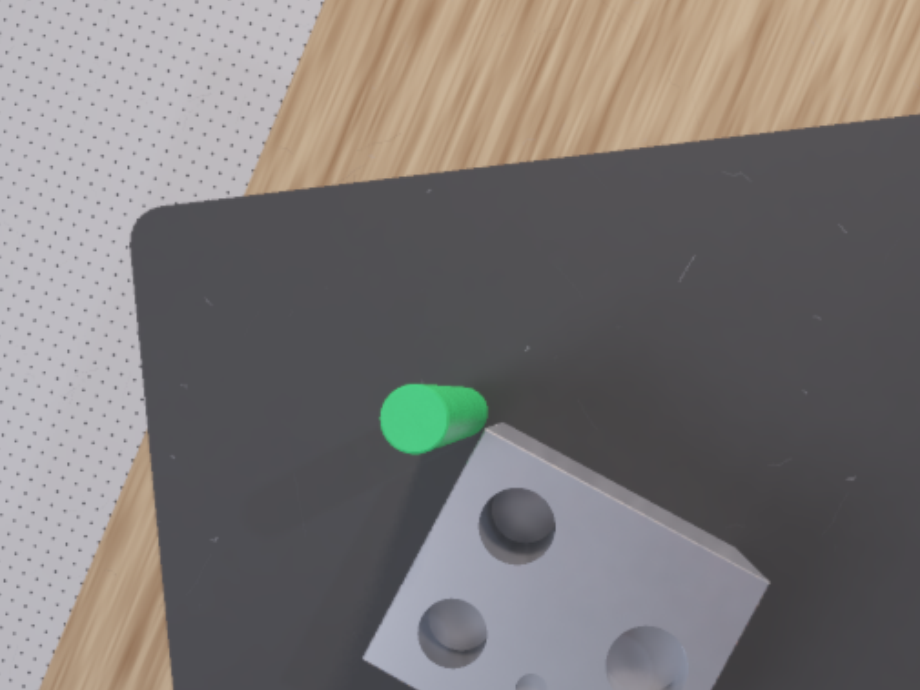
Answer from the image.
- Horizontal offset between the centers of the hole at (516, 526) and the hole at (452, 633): 3.8 cm
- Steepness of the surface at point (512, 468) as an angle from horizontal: 0 degrees
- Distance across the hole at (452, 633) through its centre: 2.1 cm
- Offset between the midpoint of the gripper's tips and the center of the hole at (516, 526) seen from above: 3.7 cm
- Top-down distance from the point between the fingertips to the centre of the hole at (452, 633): 2.9 cm
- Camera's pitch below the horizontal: 80 degrees
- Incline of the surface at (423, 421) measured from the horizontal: 0 degrees
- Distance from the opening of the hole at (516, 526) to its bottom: 3.5 cm
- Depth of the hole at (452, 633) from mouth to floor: 1.7 cm
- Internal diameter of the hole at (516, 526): 2.3 cm
